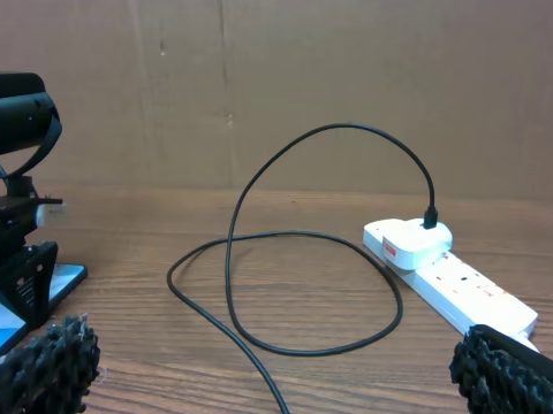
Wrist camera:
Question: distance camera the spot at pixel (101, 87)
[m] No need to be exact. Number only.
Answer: 0.62

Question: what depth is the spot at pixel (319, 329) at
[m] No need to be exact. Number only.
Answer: 0.35

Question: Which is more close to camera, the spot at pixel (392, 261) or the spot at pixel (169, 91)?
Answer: spot at pixel (392, 261)

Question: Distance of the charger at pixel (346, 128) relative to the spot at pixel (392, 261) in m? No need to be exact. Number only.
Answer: 0.26

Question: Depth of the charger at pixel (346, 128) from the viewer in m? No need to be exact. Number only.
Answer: 0.59

